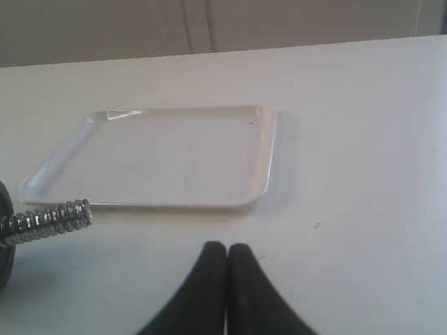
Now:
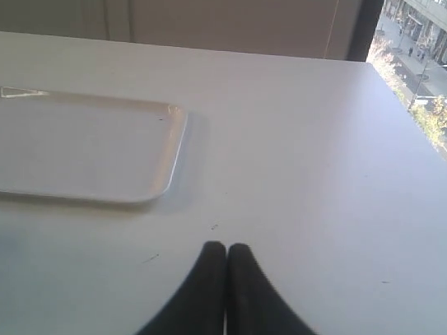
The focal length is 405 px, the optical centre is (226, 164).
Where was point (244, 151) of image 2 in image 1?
[339, 145]
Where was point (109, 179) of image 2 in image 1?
[209, 185]
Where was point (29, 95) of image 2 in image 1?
[130, 115]
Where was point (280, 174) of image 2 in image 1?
[381, 165]
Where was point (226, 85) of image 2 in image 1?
[312, 80]
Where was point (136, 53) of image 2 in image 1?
[219, 62]
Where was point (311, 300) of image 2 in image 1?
[432, 298]
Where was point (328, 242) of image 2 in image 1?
[444, 234]
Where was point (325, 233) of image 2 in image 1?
[440, 225]
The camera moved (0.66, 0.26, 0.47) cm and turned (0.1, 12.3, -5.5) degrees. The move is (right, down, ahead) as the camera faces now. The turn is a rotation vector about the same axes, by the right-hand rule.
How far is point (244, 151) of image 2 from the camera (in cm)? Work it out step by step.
Match in image 1: (339, 145)
Lens distortion: small
Corrected for the turn = (339, 145) rotated by (-0.1, -12.3, 5.5) degrees = (251, 153)
Shift in x = 251 - 244 = 7 px, too small to triangulate
Estimated depth ≈ 44.5 cm
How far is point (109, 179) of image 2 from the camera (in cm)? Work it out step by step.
Match in image 1: (209, 185)
Lens distortion: small
Corrected for the turn = (209, 185) rotated by (-0.1, -12.3, 5.5) degrees = (118, 180)
Shift in x = 118 - 109 = 9 px, too small to triangulate
Estimated depth ≈ 39.0 cm
